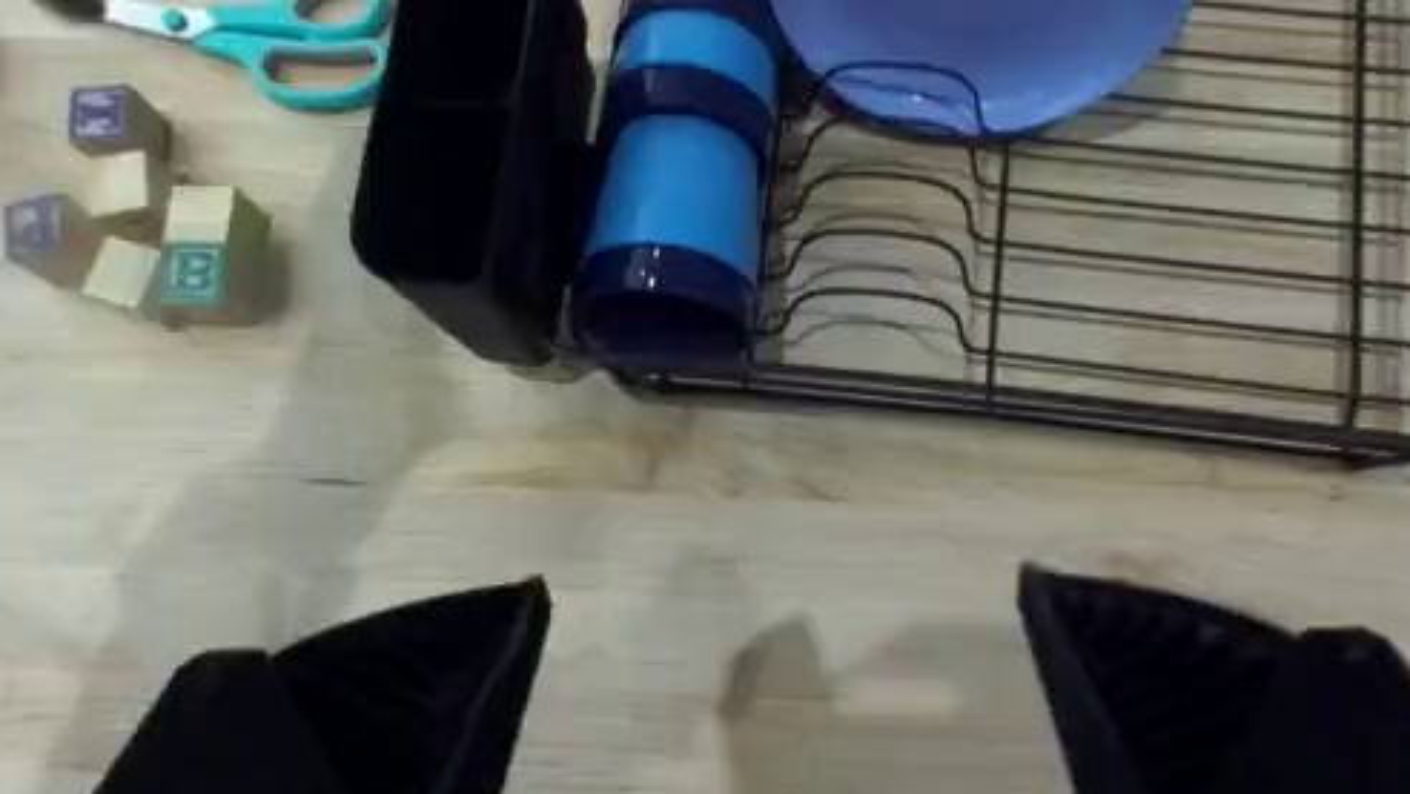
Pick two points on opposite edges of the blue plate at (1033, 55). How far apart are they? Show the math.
True size ≈ 14.5 cm
Opposite edges: (809, 67), (1144, 67)
Size in pixels = 1144 − 809 = 335 px
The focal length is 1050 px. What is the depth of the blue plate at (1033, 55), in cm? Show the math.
Distance from the camera = focal length × true size ÷ size in pixels = 1050 × 14.5 ÷ 335 = 45.4 cm
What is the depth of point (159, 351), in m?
0.511
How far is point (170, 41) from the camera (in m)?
0.546
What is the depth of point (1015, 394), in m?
0.444
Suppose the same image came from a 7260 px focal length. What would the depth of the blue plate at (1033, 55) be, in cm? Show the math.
Distance from the camera = focal length × true size ÷ size in pixels = 7260 × 14.5 ÷ 335 = 314.2 cm
